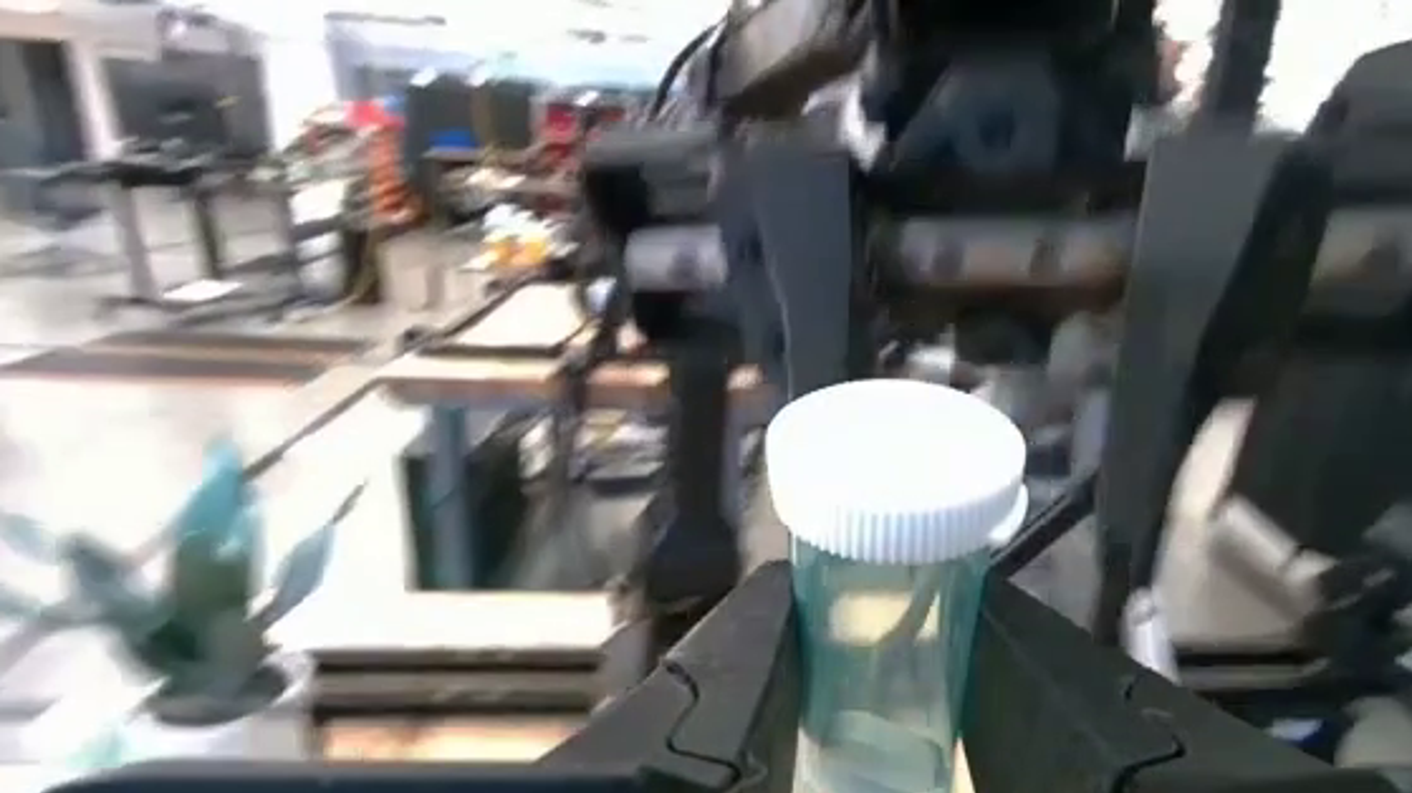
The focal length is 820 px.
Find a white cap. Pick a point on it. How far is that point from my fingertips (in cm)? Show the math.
Where the fingertips would meet: pixel (889, 604), depth ≈ 11.0 cm
White cap: pixel (895, 453), depth ≈ 9.0 cm
Ahead = object depth − fingertip depth = 9.0 − 11.0 = -2.0 cm
Right of the fingertips ≈ -0.1 cm
Down from the fingertips ≈ -2.0 cm
Total distance = √(ahead² + right² + down²) = √((-2.0)² + (-0.1)² + (-2.0)²) = 2.8 cm
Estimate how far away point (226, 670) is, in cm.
48.1
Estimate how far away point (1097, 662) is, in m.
0.076
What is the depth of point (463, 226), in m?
5.451
